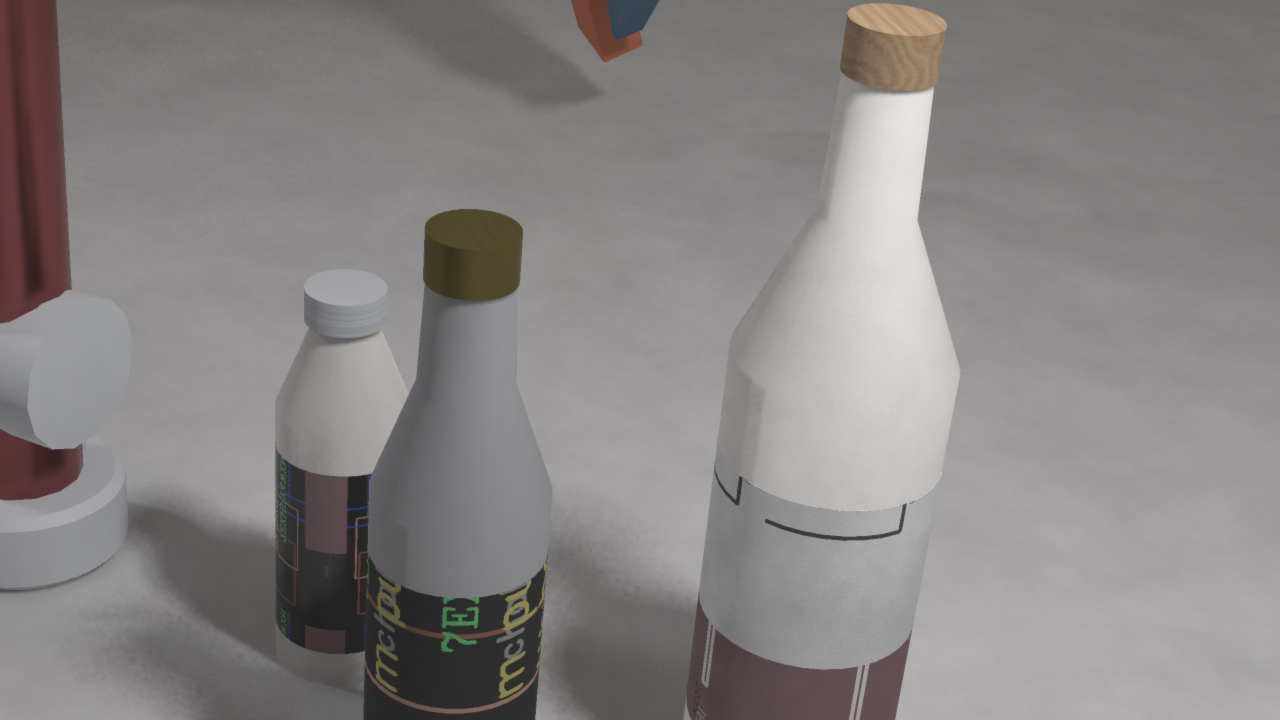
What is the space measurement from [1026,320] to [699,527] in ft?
1.011

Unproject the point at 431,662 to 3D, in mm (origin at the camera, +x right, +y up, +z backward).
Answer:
(-68, -99, -626)

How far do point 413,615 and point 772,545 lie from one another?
0.119 meters

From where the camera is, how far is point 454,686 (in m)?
0.630

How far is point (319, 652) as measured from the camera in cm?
74.4

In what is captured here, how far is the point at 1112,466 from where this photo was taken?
954mm

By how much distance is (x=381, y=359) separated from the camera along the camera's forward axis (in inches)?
27.67

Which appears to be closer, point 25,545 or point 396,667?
point 396,667

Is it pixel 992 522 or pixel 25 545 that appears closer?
pixel 25 545

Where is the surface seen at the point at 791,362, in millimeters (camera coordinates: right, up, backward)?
(48, -1, -601)

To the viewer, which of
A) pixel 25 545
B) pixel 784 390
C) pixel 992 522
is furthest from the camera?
pixel 992 522

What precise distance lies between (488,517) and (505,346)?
0.055 m

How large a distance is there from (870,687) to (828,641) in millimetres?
29

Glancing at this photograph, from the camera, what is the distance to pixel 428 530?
603 millimetres

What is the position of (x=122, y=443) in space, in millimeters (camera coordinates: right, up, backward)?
(-241, -39, -893)

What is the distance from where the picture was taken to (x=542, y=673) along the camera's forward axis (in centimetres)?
76.8

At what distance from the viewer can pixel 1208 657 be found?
81.8 cm

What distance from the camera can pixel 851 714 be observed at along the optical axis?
65.7cm

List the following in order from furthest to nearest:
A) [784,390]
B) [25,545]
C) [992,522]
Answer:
1. [992,522]
2. [25,545]
3. [784,390]

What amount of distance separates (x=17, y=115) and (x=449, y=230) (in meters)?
0.219

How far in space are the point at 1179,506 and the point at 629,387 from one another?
0.278m

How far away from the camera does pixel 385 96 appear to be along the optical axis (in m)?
1.313
